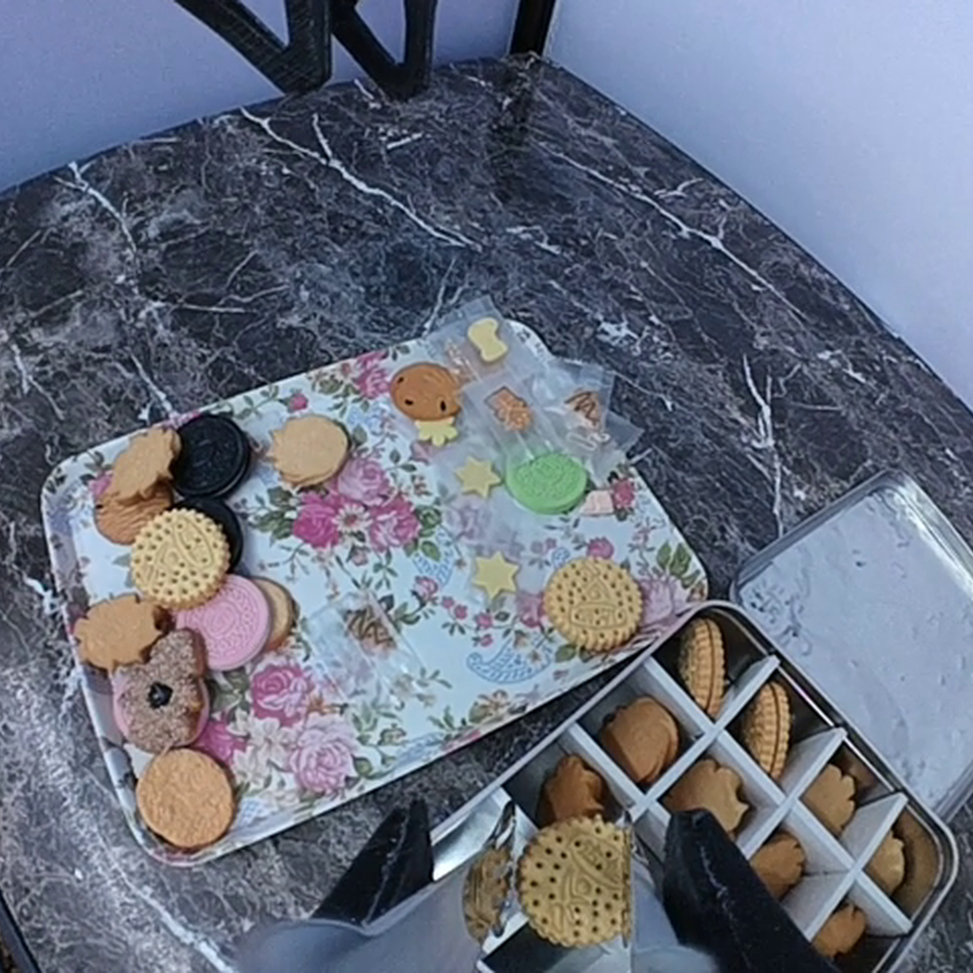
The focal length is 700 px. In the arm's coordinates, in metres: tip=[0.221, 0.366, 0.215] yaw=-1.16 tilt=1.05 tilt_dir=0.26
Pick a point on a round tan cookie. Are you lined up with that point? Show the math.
Round tan cookie: pixel (185, 791)
Going straight down, the gripper lands at: (433, 875)
Offset right in the picture ~ -0.107 m
Offset up in the picture ~ 0.022 m
Picture right, in the arm's axes = (cos(yaw), sin(yaw)) = (cos(-1.16), sin(-1.16)) = (0.399, -0.917)
Picture up, in the arm's axes = (-sin(yaw), cos(yaw)) = (0.917, 0.399)
Move = offset right * picture right + offset up * picture up = -0.107 * (0.399, -0.917) + 0.022 * (0.917, 0.399) = (-0.023, 0.107) m
Target = tip + move = (0.221, 0.366) + (-0.023, 0.107) = (0.198, 0.473) m
Distance to move = sqrt((-0.023)**2 + 0.107**2) = 0.109 m
Lined up (within 0.02 m)? 0.109 >= 0.02, so no
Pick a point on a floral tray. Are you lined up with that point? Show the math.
Floral tray: pixel (315, 724)
Going straight down, the gripper lands at: (433, 875)
Offset right in the picture ~ -0.055 m
Offset up in the picture ~ 0.061 m
Picture right, in the arm's axes = (cos(yaw), sin(yaw)) = (cos(-1.16), sin(-1.16)) = (0.399, -0.917)
Picture up, in the arm's axes = (-sin(yaw), cos(yaw)) = (0.917, 0.399)
Move = offset right * picture right + offset up * picture up = -0.055 * (0.399, -0.917) + 0.061 * (0.917, 0.399) = (0.034, 0.075) m
Target = tip + move = (0.221, 0.366) + (0.034, 0.075) = (0.255, 0.441) m
Distance to move = sqrt(0.034**2 + 0.075**2) = 0.082 m
Lined up (within 0.02 m)? 0.082 >= 0.02, so no
